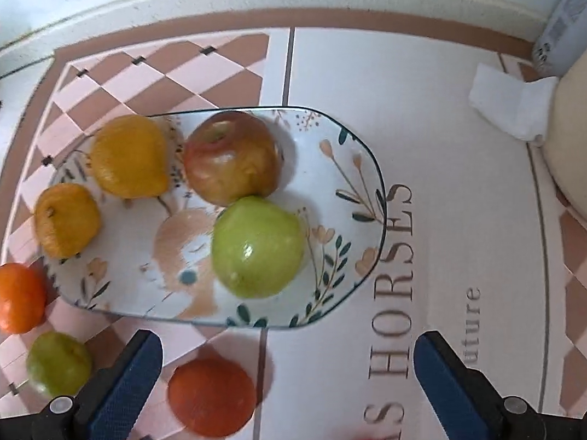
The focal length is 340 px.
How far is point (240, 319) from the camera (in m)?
0.20
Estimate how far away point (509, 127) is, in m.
0.24
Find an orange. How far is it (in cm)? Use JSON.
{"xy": [211, 396], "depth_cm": 17.0}
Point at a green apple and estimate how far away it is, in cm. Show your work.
Location: (259, 247)
Opposite edges: (233, 295), (278, 206)
Size in the image = sqrt((278 - 233)^2 + (295 - 206)^2) = 100 px
Real size: about 5.6 cm
Distance from the camera = focal length * real size / size in the image = 340 * 5.6 / 100 = 19.0 cm
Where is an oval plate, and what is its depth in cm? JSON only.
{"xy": [366, 176], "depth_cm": 21.8}
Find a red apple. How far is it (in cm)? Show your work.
Location: (232, 157)
Opposite edges: (183, 170), (276, 146)
Size in the image = sqrt((276 - 183)^2 + (170 - 146)^2) = 96 px
Real size: about 5.8 cm
Distance from the camera = focal length * real size / size in the image = 340 * 5.8 / 96 = 20.5 cm
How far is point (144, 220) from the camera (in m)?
0.24
